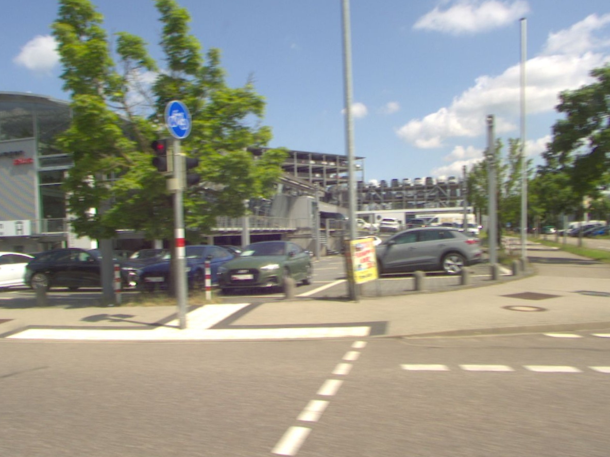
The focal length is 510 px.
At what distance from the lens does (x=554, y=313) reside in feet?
30.5

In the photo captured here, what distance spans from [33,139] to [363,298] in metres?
30.9

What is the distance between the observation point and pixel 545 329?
8.12 m

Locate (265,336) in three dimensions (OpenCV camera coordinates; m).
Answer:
(-0.64, 1.65, 7.94)

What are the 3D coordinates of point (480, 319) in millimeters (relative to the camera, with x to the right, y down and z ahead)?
(2970, 1491, 8757)

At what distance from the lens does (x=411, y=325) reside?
839cm

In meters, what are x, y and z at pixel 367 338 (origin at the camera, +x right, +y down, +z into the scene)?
(0.94, 1.60, 7.64)

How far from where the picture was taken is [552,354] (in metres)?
6.53

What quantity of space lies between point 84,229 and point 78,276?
5630mm

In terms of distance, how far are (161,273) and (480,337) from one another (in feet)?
28.4

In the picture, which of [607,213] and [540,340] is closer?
[540,340]

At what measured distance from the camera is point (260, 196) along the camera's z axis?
11.3 metres

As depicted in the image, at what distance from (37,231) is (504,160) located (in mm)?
30557

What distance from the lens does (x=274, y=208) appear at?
48.4 m

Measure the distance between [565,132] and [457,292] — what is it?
13.3 m

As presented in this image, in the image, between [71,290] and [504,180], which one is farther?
[504,180]

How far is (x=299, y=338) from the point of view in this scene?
7.71 metres

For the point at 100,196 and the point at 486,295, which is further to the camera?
the point at 486,295

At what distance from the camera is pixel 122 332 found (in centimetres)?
829

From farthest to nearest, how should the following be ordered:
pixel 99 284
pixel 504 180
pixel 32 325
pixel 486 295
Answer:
pixel 504 180, pixel 99 284, pixel 486 295, pixel 32 325

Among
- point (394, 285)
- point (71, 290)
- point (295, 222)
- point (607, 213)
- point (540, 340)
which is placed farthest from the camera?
point (607, 213)

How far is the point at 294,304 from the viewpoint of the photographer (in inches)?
416

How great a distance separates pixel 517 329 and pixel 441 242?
369 inches
